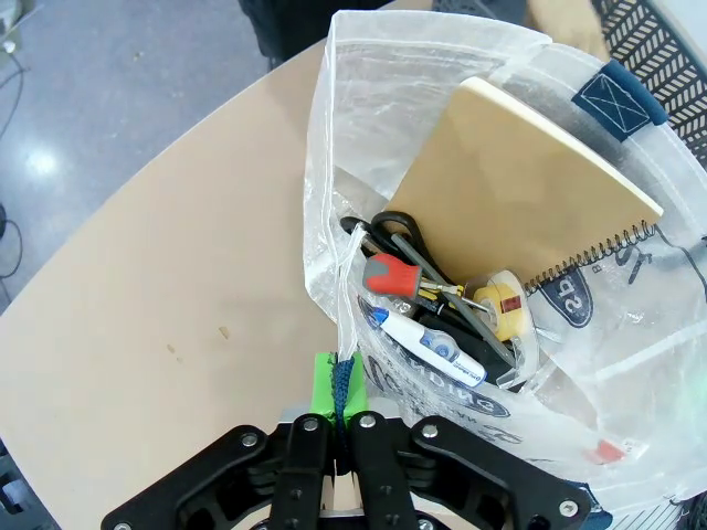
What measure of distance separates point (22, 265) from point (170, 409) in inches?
63.05

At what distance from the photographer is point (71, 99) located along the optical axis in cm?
131.0

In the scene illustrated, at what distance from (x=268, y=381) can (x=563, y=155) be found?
0.307 metres

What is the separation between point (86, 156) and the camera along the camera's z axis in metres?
1.307

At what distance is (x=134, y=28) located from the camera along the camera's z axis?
1.327 meters

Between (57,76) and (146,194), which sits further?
(57,76)

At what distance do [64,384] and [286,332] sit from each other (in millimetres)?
273

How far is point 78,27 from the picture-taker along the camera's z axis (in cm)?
131.7

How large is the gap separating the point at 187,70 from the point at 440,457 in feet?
5.519

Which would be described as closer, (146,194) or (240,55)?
(146,194)

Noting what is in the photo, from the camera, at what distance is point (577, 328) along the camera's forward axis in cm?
31.3

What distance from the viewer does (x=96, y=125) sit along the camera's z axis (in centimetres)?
131.1

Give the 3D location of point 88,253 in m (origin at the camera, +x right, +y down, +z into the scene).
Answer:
(-0.291, -0.032, 0.358)

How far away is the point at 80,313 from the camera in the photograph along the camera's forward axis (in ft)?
1.166

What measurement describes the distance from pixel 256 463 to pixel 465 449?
5.6cm

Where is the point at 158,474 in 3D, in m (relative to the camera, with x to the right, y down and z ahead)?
(-0.214, 0.202, 0.351)

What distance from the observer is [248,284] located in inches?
14.30

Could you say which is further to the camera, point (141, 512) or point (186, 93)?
point (186, 93)

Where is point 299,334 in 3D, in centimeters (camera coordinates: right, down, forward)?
(-5.6, 4.6, 36.3)

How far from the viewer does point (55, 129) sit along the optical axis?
1305mm

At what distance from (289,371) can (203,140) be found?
245 mm

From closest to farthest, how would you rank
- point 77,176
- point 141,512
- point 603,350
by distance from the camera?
point 141,512 < point 603,350 < point 77,176

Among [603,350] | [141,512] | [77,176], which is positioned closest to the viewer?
[141,512]
